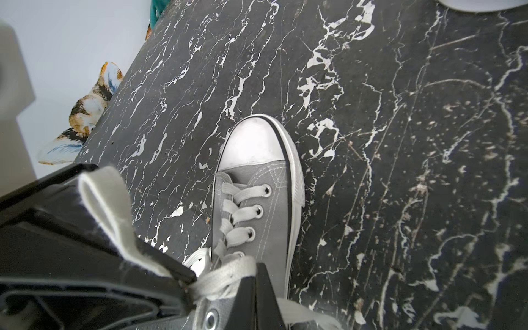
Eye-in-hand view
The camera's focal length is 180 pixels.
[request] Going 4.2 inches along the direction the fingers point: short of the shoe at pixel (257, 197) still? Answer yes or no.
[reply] no
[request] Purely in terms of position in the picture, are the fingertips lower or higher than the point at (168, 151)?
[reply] lower
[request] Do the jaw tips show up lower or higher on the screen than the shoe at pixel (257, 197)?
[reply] lower
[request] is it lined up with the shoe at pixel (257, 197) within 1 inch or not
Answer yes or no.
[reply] yes
